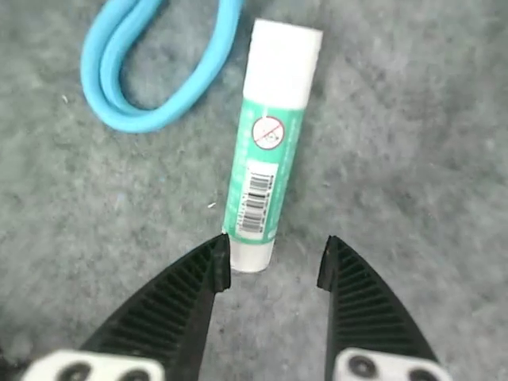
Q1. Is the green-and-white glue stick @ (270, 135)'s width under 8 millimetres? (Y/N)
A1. N.

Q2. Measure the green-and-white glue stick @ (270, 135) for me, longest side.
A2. About 84 millimetres.

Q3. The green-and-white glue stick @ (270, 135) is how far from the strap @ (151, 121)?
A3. About 42 millimetres.

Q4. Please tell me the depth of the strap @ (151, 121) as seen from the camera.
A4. About 121 millimetres.

